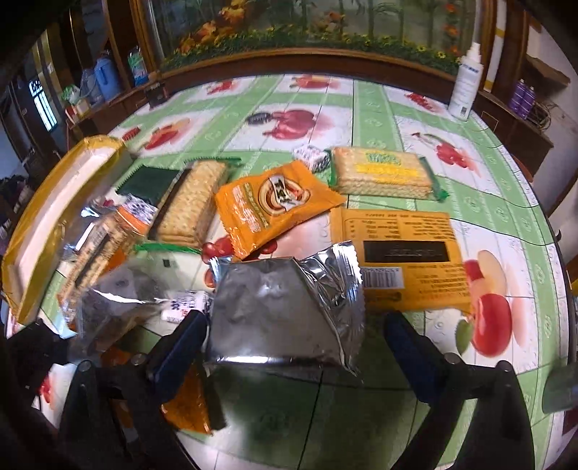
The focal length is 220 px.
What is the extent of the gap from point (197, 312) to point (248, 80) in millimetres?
493

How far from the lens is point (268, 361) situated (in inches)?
3.59

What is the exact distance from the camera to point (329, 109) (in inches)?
10.61

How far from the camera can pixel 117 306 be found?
9.8 centimetres

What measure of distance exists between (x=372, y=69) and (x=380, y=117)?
282 mm

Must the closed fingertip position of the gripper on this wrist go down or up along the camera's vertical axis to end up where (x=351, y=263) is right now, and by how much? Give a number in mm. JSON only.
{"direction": "up", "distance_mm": 29}

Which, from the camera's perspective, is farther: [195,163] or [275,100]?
[275,100]

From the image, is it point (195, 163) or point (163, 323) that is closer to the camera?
point (163, 323)

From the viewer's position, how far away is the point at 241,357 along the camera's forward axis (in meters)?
0.093

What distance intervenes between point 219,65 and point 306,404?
0.703m

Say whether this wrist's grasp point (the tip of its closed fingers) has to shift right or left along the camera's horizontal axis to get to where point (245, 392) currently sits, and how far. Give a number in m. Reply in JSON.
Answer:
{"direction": "left", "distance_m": 0.029}

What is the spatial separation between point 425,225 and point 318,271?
8.5 cm

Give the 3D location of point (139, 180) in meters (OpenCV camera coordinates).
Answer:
(-0.178, -0.079, 0.201)

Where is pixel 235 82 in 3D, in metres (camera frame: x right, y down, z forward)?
(-0.131, -0.366, 0.377)

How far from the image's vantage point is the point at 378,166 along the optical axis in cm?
16.9

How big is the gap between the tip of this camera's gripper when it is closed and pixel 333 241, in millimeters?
53

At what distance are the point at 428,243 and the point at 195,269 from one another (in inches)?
6.31

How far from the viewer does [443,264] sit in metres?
0.119

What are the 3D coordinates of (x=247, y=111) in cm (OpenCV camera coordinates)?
(-7.1, -20.5, 28.1)

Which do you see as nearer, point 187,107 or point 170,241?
point 170,241

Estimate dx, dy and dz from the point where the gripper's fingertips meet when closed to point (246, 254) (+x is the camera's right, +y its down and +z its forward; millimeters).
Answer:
(-32, -33, 12)

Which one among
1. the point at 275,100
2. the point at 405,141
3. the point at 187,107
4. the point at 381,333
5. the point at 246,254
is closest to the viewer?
the point at 381,333

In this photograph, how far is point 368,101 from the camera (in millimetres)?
289

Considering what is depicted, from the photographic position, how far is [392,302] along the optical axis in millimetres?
113

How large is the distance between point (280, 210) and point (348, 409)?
5.35 inches

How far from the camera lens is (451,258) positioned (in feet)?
0.394

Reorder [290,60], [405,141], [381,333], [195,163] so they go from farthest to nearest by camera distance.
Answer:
1. [290,60]
2. [405,141]
3. [195,163]
4. [381,333]
